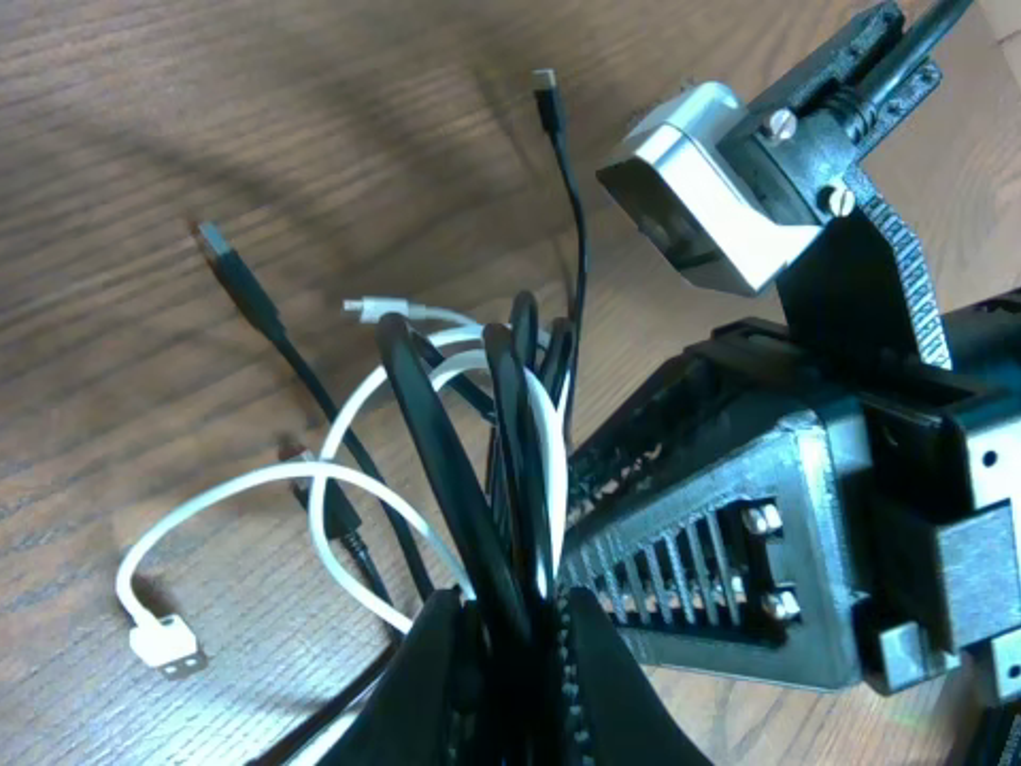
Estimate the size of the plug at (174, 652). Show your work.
Physical span: about 2.2 cm
Opposite edges: (146, 624), (194, 672)
Span in the image = sqrt((194 - 146)^2 + (672 - 624)^2) = 68 px
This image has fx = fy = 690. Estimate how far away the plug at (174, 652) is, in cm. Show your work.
Distance from the camera = focal length * physical span / span in the image = 690 * 2.2 / 68 = 22.3 cm
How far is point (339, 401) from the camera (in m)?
0.26
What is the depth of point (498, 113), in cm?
32.6
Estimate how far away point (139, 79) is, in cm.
24.2
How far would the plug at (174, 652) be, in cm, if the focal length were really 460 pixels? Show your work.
Distance from the camera = focal length * physical span / span in the image = 460 * 2.2 / 68 = 14.9 cm
